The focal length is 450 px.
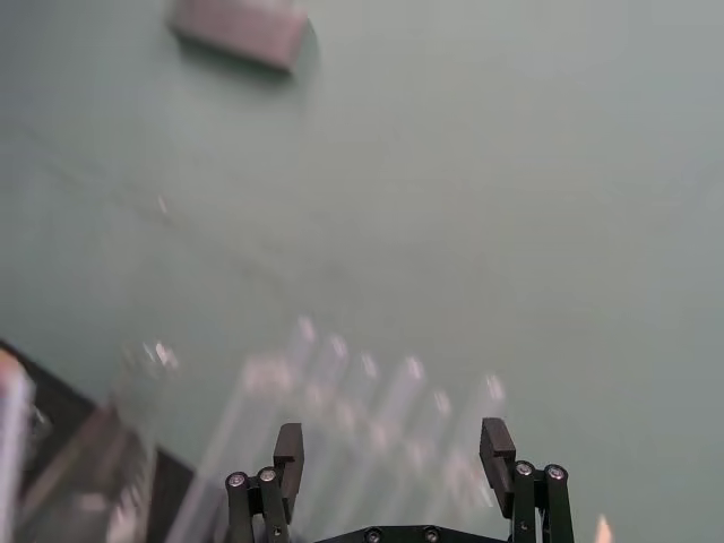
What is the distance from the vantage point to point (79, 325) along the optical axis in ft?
2.77

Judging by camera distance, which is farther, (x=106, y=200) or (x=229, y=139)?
(x=106, y=200)

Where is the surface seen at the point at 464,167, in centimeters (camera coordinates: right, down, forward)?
(14.5, -16.5, 66.1)

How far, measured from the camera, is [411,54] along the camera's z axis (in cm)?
69.2

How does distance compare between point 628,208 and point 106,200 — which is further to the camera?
point 106,200

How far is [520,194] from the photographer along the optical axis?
637 mm

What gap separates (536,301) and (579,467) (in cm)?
23.1

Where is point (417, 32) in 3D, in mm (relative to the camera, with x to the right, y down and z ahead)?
(80, -385, 691)

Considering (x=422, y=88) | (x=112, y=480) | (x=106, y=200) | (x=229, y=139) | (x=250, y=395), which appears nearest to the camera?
(x=250, y=395)

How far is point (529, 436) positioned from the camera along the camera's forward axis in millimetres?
616

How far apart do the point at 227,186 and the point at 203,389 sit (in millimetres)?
354

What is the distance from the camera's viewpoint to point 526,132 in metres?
0.64

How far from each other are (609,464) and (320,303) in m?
0.46

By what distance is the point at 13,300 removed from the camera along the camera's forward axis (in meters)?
0.89

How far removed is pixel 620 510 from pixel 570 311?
0.27 m

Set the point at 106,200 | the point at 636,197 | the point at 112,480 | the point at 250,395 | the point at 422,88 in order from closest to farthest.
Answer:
the point at 250,395, the point at 112,480, the point at 636,197, the point at 422,88, the point at 106,200

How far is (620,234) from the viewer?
599 mm

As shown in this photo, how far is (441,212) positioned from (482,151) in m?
0.11

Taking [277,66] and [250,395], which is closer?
[250,395]

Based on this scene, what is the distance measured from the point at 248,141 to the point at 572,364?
0.62 m

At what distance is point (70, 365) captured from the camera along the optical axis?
846 mm

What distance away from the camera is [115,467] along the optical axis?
0.30 metres

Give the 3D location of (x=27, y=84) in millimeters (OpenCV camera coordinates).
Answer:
(-698, -401, 910)
